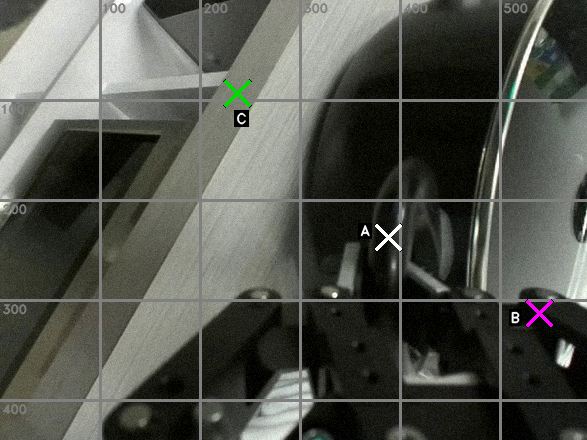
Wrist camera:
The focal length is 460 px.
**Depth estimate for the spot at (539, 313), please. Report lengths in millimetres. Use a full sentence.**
The spot at (539, 313) sits 123 millimeters from the camera.

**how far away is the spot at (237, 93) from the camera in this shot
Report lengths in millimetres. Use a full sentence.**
The depth of the spot at (237, 93) is 250 millimeters.

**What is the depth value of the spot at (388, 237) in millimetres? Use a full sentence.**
The distance from the camera to the spot at (388, 237) comes out to 148 millimeters.

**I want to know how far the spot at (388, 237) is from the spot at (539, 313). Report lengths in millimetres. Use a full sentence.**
Measured point to point, the spot at (388, 237) and the spot at (539, 313) are 47 millimeters apart.

